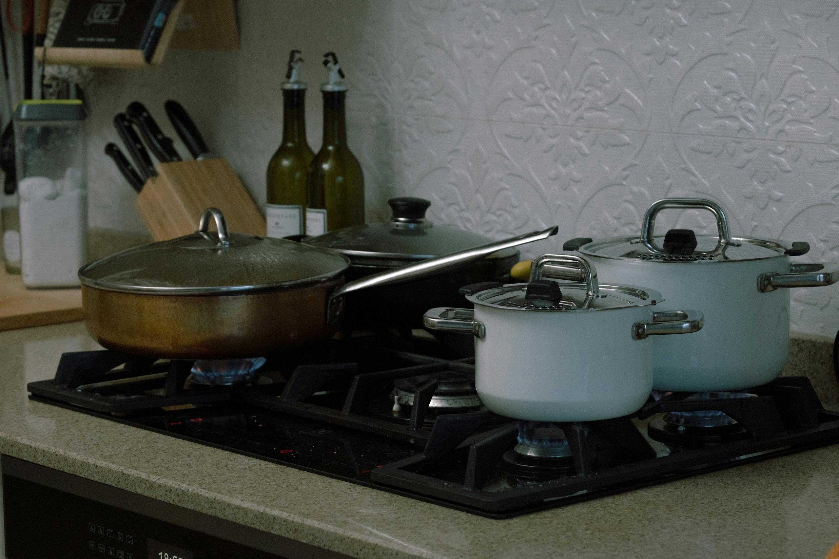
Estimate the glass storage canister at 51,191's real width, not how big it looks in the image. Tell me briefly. I'd estimate 0.09 metres.
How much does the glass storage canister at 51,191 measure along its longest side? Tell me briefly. around 0.26 metres
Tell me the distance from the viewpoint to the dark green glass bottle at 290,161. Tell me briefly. I'd estimate 1.90 metres.
